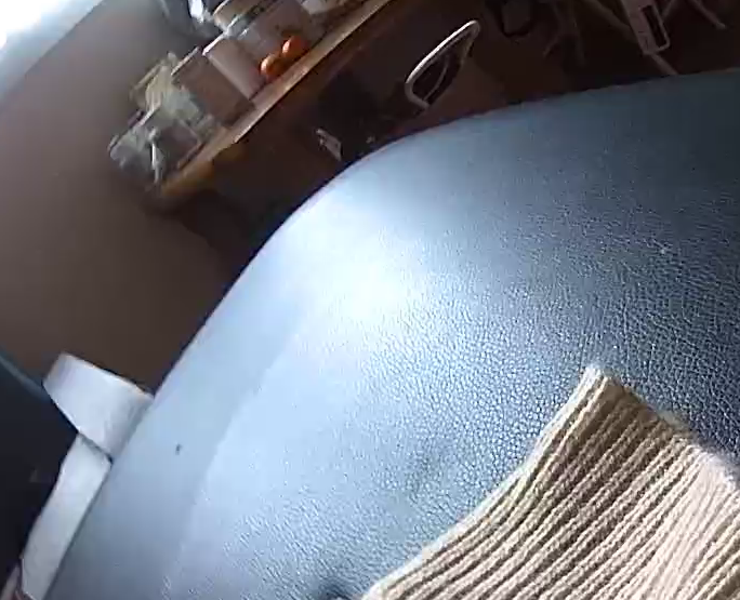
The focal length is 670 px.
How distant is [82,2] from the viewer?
990 mm

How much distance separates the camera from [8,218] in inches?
36.47

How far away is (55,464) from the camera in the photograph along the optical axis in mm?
722

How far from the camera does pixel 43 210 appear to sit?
95.2 cm

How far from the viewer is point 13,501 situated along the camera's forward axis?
68.9cm

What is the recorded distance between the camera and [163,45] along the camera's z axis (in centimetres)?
103.8

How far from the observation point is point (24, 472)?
27.59 inches

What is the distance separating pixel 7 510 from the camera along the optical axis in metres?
0.69

